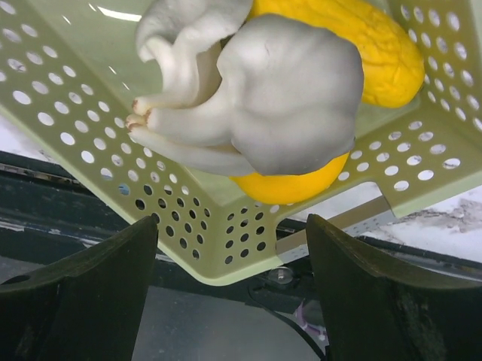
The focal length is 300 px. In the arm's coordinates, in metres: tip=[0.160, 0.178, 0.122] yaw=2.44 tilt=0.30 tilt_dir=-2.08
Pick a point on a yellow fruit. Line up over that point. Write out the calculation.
Yellow fruit: at (392, 59)
Going straight down, the gripper lands at: (242, 133)
Error right in the image ≈ 0.086 m
Error up in the image ≈ 0.065 m
Image right, in the arm's axes = (cos(yaw), sin(yaw)) = (cos(2.44), sin(2.44)) = (-0.764, 0.645)
Image up, in the arm's axes = (-sin(yaw), cos(yaw)) = (-0.645, -0.764)
Move = error right × image right + error up × image up = 0.086 × (-0.764, 0.645) + 0.065 × (-0.645, -0.764) = (-0.108, 0.006) m
New position = tip + move = (0.160, 0.178) + (-0.108, 0.006) = (0.052, 0.184) m
Distance to move = √((-0.108)² + 0.006²) = 0.108 m
Lined up already (within 0.02 m)? 0.108 ≥ 0.02, so no
